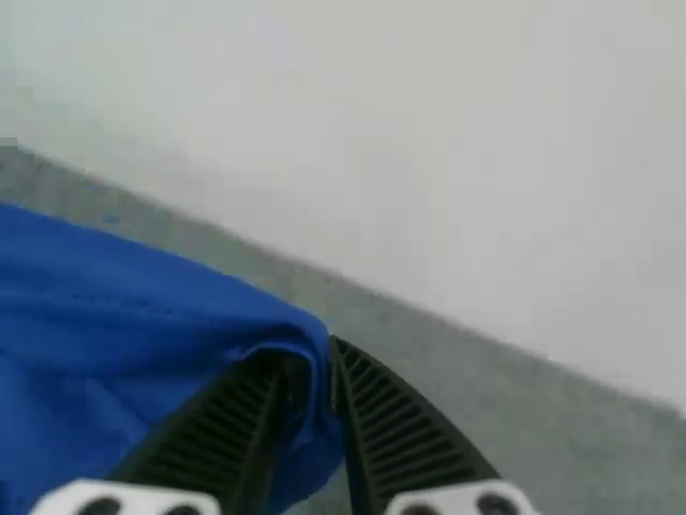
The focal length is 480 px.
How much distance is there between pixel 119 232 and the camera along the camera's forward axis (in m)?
0.32

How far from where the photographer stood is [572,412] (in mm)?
410

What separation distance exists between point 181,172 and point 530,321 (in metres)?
0.32

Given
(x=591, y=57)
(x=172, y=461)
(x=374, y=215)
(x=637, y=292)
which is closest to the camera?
(x=172, y=461)

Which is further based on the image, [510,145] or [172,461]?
[510,145]

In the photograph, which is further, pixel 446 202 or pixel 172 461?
pixel 446 202

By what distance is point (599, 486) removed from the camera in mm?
374

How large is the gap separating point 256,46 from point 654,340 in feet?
1.38

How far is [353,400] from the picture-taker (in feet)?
0.34

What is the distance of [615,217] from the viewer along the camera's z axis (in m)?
0.35

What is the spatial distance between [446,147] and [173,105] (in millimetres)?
178

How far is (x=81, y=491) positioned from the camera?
0.07 meters

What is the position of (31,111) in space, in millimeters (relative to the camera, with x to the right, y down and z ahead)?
(-210, -96, 315)

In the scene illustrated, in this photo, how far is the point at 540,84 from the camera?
28.7 cm

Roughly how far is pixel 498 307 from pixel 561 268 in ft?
0.21

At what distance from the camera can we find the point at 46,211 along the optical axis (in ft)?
1.00

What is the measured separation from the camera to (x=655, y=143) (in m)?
0.31

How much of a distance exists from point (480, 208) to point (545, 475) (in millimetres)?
201

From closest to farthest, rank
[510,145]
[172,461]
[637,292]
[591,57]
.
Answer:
[172,461] < [591,57] < [510,145] < [637,292]

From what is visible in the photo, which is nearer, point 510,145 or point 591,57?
point 591,57

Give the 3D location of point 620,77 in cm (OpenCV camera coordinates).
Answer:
(15.4, -10.5, 28.1)

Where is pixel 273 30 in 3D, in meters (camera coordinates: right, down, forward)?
(-0.045, -0.128, 0.274)

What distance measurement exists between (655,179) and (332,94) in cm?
22.4
